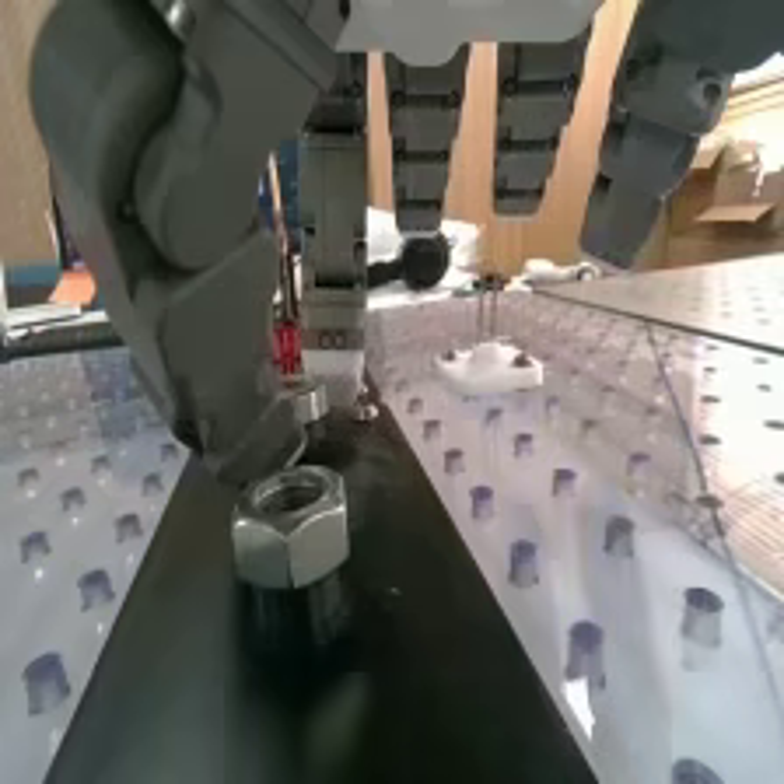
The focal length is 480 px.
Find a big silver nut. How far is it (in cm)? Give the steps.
Pixel: (288, 530)
Edges: (290, 470), (290, 586)
Span in pixels = 586 − 470 = 116 px
Actual span ≈ 1.9 cm
Depth = focal length × actual span / span in pixels = 480 × 1.9 / 116 = 7.9 cm
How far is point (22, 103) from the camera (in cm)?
222.6
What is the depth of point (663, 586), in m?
0.094
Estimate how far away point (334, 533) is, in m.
0.078
